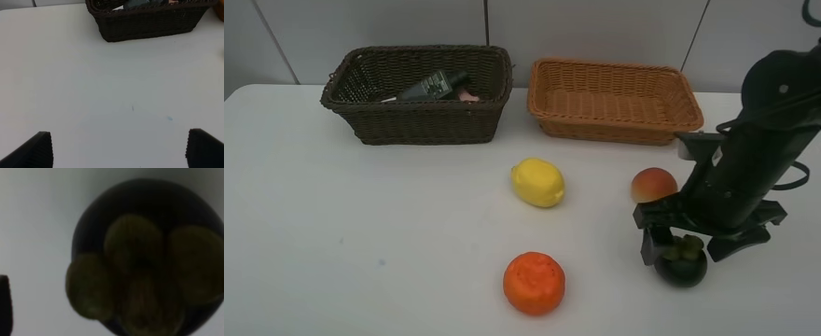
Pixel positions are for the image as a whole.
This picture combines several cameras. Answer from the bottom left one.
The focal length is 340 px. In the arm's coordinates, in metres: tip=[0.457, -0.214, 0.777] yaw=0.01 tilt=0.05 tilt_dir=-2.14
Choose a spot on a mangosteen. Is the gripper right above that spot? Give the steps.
Mangosteen: pixel (150, 258)
Where the gripper would land: (129, 284)
Offset right in the image ≈ 0.008 m
Offset up in the image ≈ 0.006 m
Image right, in the arm's axes = (cos(yaw), sin(yaw)) = (cos(0.01), sin(0.01)) = (1.000, 0.010)
Image up, in the arm's axes = (-sin(yaw), cos(yaw)) = (-0.010, 1.000)
Move = offset right × image right + offset up × image up = 0.008 × (1.000, 0.010) + 0.006 × (-0.010, 1.000) = (0.008, 0.006) m
Target = tip + move = (0.457, -0.214) + (0.008, 0.006) = (0.465, -0.208) m
Distance to move = √(0.008² + 0.006²) = 0.010 m
Lined up (within 0.02 m)? 0.010 < 0.02, so yes
